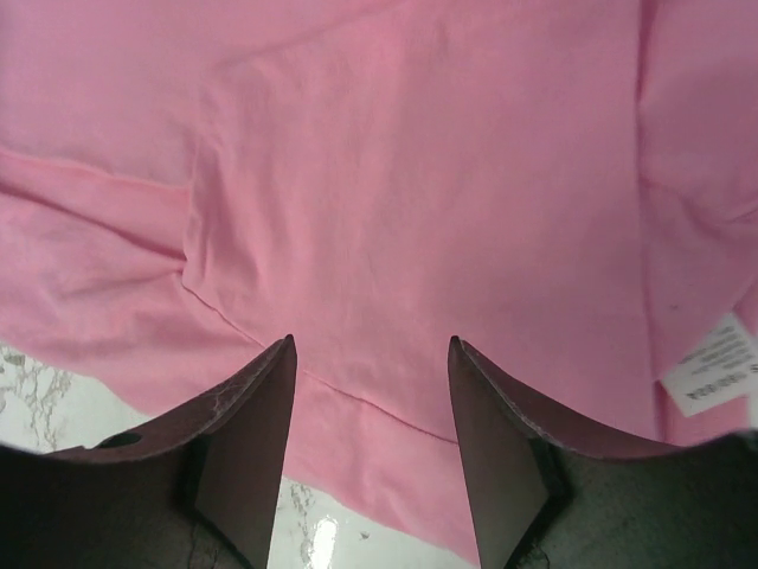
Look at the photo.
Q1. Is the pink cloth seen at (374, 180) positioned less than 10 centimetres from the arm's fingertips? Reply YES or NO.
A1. YES.

